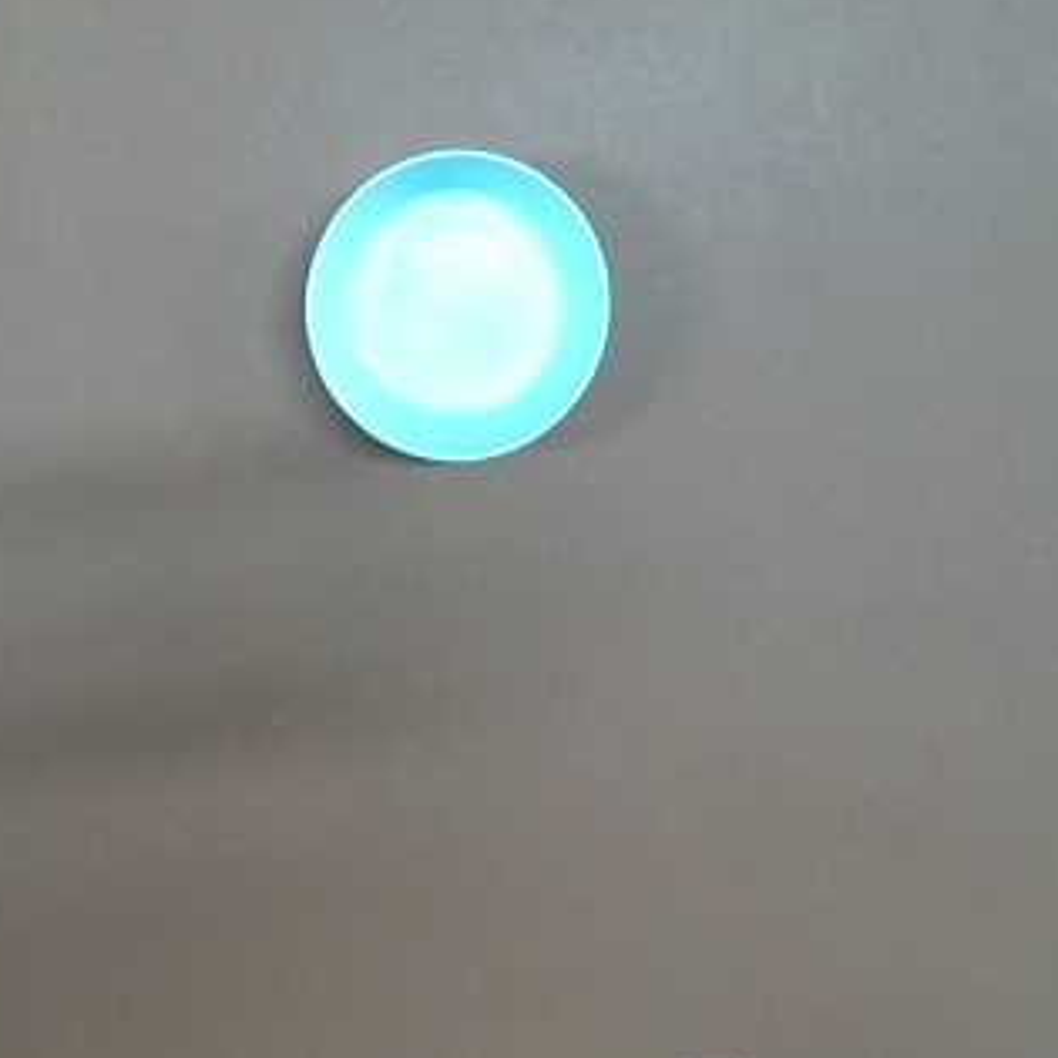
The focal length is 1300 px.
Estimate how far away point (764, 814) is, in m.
0.610
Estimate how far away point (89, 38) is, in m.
0.527
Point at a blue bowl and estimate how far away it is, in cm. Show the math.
Position in the image: (461, 303)
Edge pixels: (456, 152), (456, 461)
Span in pixels = 461 - 152 = 309 px
Physical span ~ 12.5 cm
Depth = focal length * physical span / span in pixels = 1300 * 12.5 / 309 = 52.6 cm
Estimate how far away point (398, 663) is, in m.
0.596
